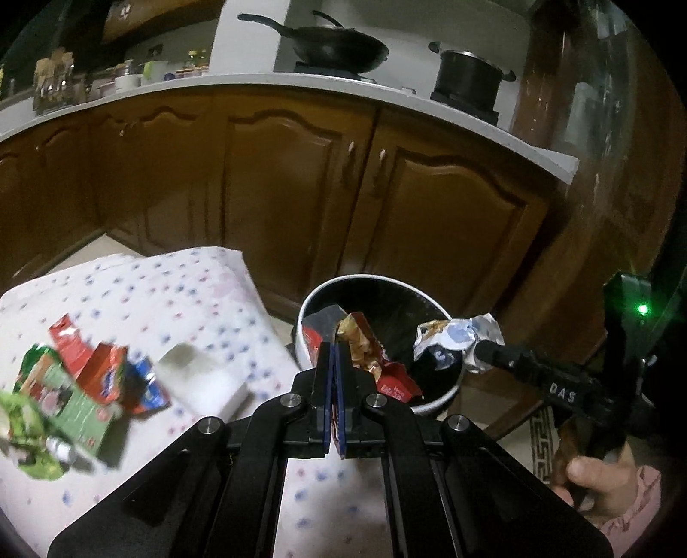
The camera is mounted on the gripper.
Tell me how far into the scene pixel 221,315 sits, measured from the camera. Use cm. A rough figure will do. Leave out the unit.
28

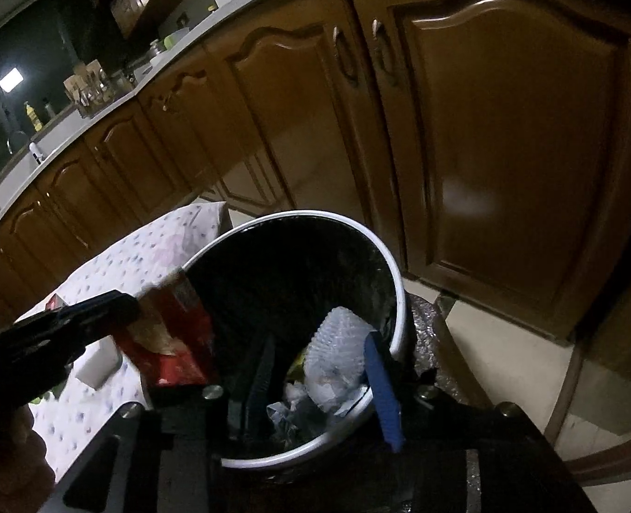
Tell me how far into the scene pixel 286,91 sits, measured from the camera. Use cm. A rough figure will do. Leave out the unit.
54

